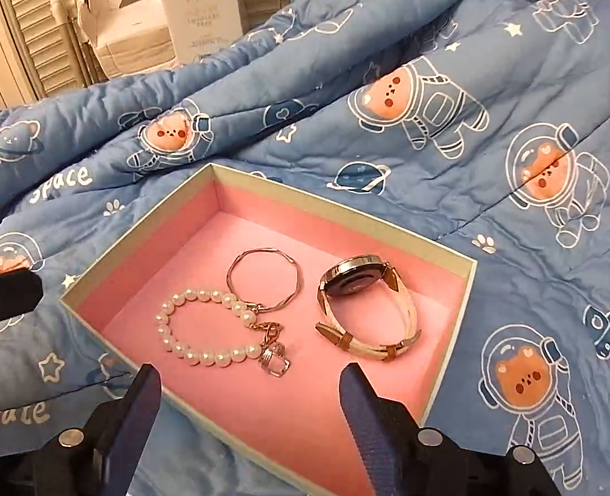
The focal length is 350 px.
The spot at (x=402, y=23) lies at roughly 25.8 centimeters from the camera.
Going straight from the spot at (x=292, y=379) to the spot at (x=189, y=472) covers 7.8 centimeters.
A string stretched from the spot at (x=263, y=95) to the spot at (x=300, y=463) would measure 27.7 centimeters.
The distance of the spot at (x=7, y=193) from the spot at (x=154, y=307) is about 21.2 centimeters.
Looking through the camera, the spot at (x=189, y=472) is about 14.6 centimeters away.
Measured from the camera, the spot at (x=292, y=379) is 18.7 centimeters away.
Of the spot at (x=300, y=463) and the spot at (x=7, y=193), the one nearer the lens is the spot at (x=300, y=463).
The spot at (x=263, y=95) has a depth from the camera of 28.2 centimeters.
